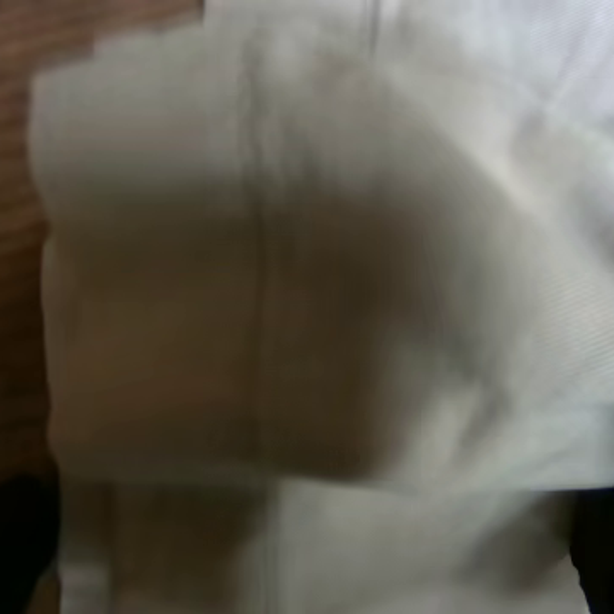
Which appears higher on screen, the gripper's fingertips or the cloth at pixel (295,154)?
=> the cloth at pixel (295,154)
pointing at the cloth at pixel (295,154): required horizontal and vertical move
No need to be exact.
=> 0 centimetres to the left; 5 centimetres up
